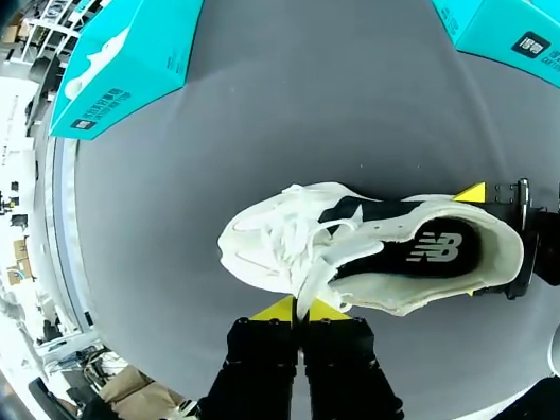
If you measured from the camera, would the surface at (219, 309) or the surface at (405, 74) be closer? The surface at (405, 74).
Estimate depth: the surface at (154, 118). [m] 0.316 m.
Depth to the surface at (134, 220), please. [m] 0.347 m.
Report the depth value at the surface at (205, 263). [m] 0.300 m.
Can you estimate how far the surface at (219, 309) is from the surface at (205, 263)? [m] 0.072 m.
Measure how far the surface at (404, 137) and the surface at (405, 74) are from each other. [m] 0.082 m.
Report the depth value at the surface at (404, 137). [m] 0.208 m.
